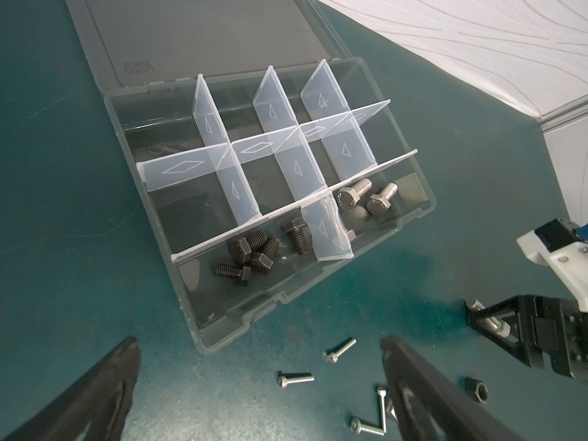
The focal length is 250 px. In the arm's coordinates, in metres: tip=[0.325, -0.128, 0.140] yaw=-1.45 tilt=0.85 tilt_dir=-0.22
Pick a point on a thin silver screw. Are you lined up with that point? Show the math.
Thin silver screw: pixel (358, 427)
Spot straight below the gripper: (212, 331)
Offset right in the image ~ 0.147 m
Offset up in the image ~ -0.086 m
Image right, in the arm's axes = (cos(yaw), sin(yaw)) = (cos(-1.45), sin(-1.45)) = (0.121, -0.993)
Image up, in the arm's axes = (-sin(yaw), cos(yaw)) = (0.993, 0.121)
Move = offset right * image right + offset up * image up = 0.147 * (0.121, -0.993) + (-0.086) * (0.993, 0.121) = (-0.068, -0.156) m
Goal = tip + move = (0.325, -0.128) + (-0.068, -0.156) = (0.257, -0.284) m
Distance to move = sqrt((-0.068)**2 + (-0.156)**2) = 0.170 m
Lined up (within 0.02 m)? 0.170 >= 0.02, so no
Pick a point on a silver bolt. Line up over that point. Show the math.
Silver bolt: pixel (334, 354)
Spot straight below the gripper: (212, 331)
Offset right in the image ~ 0.125 m
Offset up in the image ~ -0.027 m
Image right, in the arm's axes = (cos(yaw), sin(yaw)) = (cos(-1.45), sin(-1.45)) = (0.121, -0.993)
Image up, in the arm's axes = (-sin(yaw), cos(yaw)) = (0.993, 0.121)
Move = offset right * image right + offset up * image up = 0.125 * (0.121, -0.993) + (-0.027) * (0.993, 0.121) = (-0.012, -0.127) m
Goal = tip + move = (0.325, -0.128) + (-0.012, -0.127) = (0.313, -0.255) m
Distance to move = sqrt((-0.012)**2 + (-0.127)**2) = 0.128 m
Lined up already (within 0.02 m)? 0.128 >= 0.02, so no
